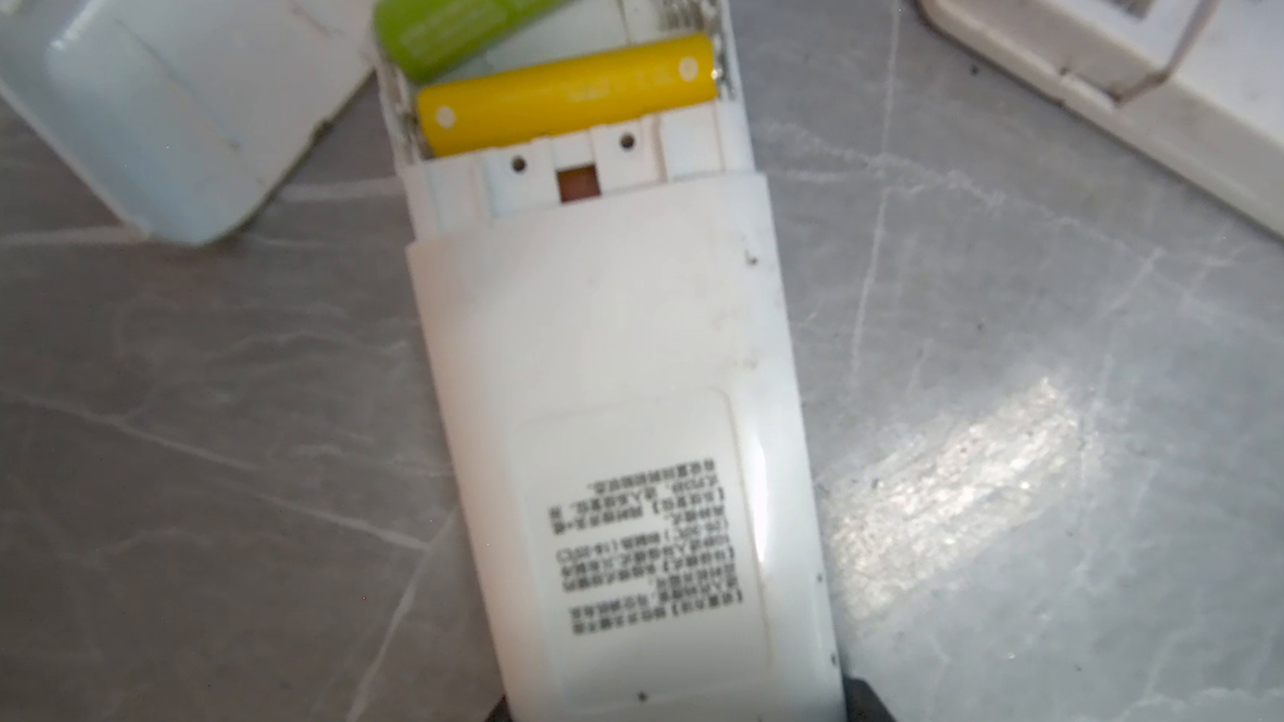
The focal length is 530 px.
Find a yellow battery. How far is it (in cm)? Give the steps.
Position in the image: (564, 104)
Edges: (420, 125), (714, 67)
Size in pixels = √((714 − 420)² + (125 − 67)²) = 300 px
Real size ≈ 4.2 cm
Depth = focal length × real size / size in pixels = 530 × 4.2 / 300 = 7.4 cm
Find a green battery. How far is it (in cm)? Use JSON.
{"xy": [507, 2], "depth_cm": 7.4}
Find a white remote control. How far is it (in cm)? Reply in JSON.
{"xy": [630, 483], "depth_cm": 7.6}
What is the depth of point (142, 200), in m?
0.081
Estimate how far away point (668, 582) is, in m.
0.077
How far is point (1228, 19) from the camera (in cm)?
7.0
